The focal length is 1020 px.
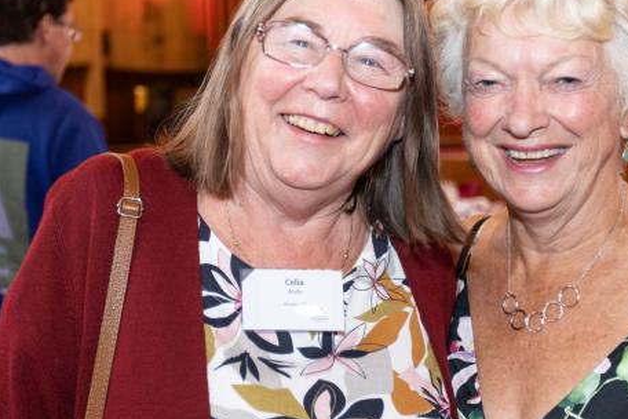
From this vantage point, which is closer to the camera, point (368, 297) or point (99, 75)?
point (368, 297)

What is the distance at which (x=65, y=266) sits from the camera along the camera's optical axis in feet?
4.38

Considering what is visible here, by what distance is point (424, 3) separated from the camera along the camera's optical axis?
160 centimetres

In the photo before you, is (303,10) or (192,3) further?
(192,3)

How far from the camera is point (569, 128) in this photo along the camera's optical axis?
1476mm

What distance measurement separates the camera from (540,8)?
4.77 ft

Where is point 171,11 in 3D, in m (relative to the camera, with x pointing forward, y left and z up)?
(18.11, 2.42, 3.38)

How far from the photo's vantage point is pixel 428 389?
146 centimetres

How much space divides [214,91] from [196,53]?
17195 millimetres

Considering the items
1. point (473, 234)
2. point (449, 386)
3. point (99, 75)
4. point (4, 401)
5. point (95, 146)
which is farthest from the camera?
point (99, 75)

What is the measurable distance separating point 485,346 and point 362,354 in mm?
238

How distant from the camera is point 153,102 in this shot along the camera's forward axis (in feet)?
57.1

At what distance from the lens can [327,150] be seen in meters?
1.47

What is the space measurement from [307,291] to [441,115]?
0.46 metres

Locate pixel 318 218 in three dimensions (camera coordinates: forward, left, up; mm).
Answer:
(1558, -8, -14)

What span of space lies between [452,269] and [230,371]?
0.46m

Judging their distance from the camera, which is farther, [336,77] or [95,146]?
[95,146]

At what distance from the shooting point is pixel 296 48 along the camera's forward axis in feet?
4.82

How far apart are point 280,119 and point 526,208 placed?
39cm

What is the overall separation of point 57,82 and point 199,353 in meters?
1.94

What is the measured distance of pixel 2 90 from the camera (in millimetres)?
2834

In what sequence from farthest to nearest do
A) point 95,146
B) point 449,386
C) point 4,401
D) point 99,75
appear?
1. point 99,75
2. point 95,146
3. point 449,386
4. point 4,401

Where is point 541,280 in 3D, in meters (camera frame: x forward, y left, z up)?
(1.58, -0.36, -0.11)
